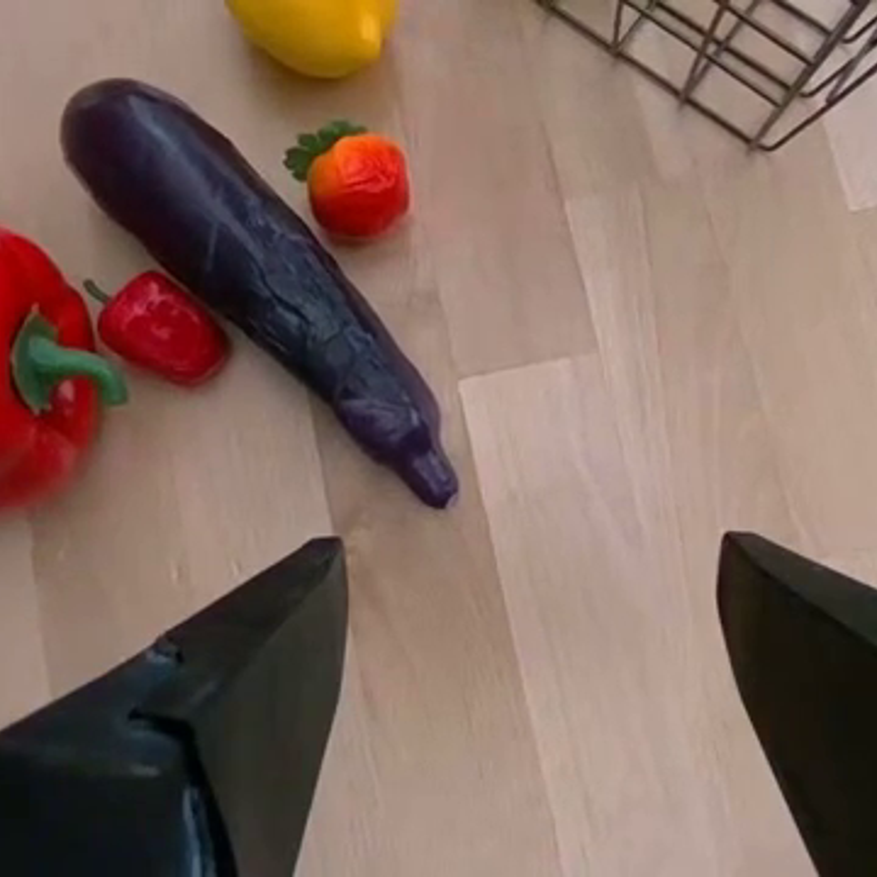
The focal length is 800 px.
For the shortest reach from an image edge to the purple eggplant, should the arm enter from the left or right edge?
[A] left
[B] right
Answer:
A
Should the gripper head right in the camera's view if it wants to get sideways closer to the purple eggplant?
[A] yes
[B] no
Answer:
B
